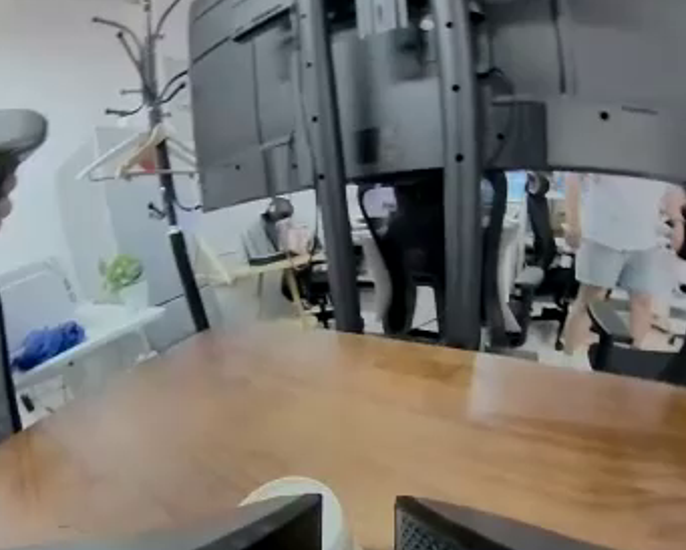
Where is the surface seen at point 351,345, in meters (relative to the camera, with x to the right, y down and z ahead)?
(0.012, 0.109, 0.465)

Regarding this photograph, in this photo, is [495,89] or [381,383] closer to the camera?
[381,383]

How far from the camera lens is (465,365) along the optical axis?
356 mm

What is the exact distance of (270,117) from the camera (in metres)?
0.669

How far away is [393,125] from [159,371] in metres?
0.577

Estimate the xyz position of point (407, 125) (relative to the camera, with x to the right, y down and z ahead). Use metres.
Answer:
(0.101, -0.248, 0.492)

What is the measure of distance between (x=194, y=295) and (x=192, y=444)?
0.713m

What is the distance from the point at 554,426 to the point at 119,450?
0.478 metres

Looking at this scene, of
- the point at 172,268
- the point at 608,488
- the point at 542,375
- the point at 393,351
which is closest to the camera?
the point at 608,488

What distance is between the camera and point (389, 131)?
0.511 meters

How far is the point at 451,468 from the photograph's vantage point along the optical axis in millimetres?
200

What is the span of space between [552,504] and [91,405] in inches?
24.33

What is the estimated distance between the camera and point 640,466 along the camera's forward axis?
0.149 meters

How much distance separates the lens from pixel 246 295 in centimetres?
199.4

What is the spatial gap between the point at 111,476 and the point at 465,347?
48.6 cm

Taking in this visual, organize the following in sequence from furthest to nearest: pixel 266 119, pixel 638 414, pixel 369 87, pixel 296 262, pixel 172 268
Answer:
1. pixel 296 262
2. pixel 172 268
3. pixel 266 119
4. pixel 369 87
5. pixel 638 414

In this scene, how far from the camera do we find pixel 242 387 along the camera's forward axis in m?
0.381

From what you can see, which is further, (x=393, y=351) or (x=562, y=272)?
(x=562, y=272)

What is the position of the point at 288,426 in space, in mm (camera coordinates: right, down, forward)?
(-60, 155, 288)

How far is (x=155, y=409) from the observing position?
1.152 ft

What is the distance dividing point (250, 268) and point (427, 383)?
1613 millimetres

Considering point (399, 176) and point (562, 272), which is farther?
point (562, 272)

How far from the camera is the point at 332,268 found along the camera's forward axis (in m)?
0.513
